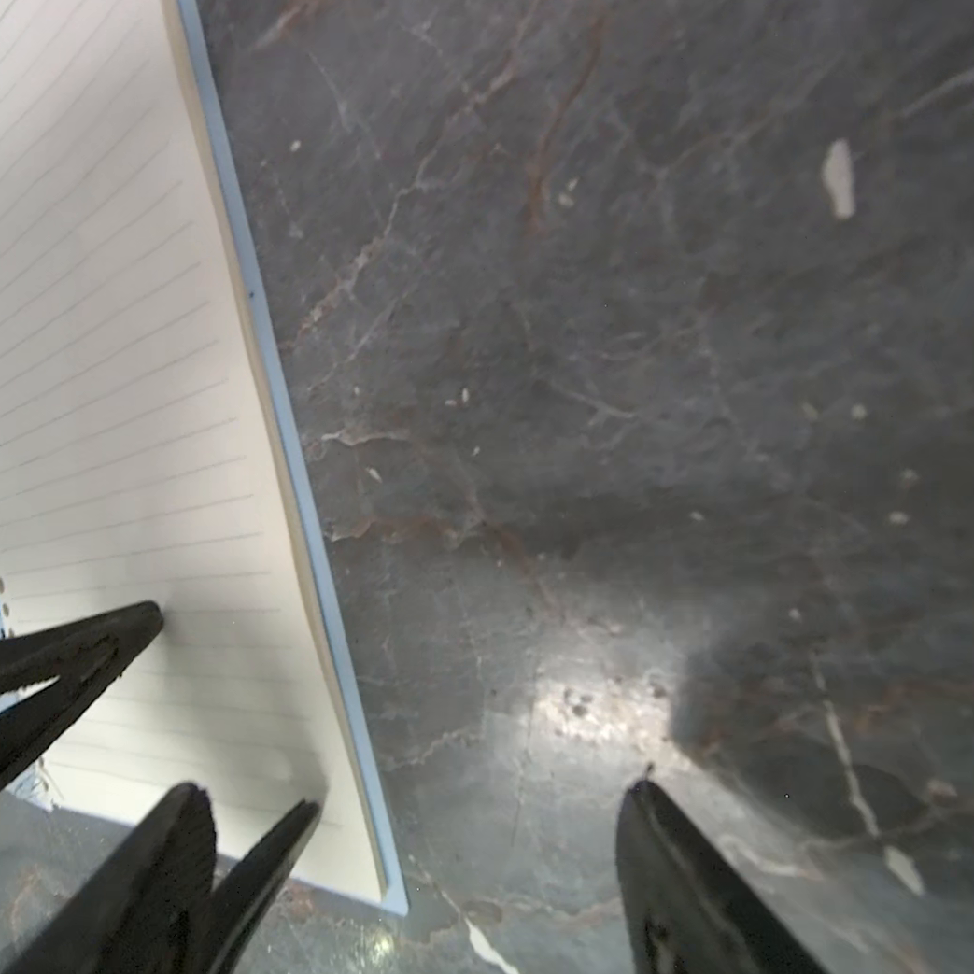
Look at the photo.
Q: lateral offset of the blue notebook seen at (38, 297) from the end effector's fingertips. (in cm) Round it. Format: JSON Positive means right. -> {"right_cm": -12}
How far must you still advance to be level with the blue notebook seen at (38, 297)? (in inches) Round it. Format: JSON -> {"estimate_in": 5}
